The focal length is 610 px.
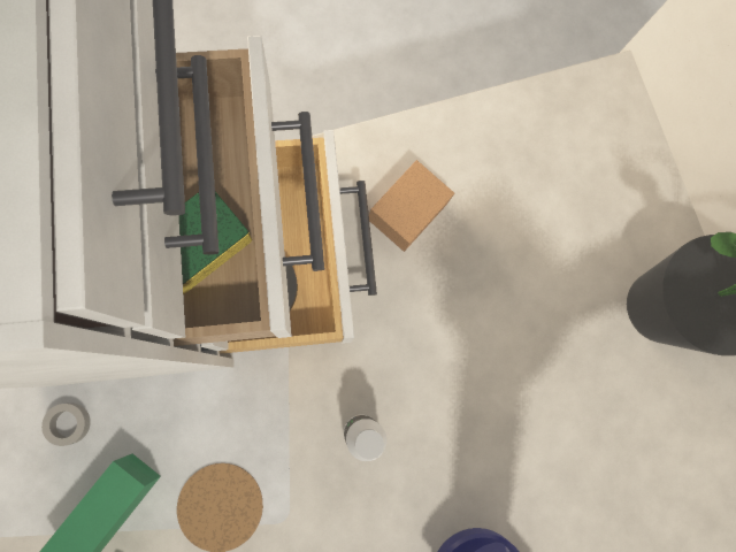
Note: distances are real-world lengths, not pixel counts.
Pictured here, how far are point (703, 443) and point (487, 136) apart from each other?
0.50 m

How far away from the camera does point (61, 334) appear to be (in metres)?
0.27

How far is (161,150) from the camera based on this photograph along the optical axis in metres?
0.32

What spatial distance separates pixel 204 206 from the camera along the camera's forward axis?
0.42 metres

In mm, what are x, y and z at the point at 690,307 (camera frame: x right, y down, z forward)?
(370, 36, 705)

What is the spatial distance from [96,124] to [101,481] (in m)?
0.51

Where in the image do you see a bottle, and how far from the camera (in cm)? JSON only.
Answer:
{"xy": [365, 437], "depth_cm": 64.4}

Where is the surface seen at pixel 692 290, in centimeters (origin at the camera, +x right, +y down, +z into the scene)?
(37.5, 1.7, 70.8)

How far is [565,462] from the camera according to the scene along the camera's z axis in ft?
2.60

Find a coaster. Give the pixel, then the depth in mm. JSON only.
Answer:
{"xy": [220, 507], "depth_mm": 749}

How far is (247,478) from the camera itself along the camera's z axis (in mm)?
756

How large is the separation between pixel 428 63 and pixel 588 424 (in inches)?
43.60

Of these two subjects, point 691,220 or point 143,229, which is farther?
point 691,220

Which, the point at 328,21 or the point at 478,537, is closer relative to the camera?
the point at 478,537

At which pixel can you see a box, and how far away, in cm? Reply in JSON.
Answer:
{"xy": [409, 205], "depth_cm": 77.5}

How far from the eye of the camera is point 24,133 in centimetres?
26.0

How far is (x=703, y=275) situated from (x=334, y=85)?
1.10 metres

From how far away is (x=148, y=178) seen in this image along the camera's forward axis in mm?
392

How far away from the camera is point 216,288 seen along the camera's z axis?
570mm
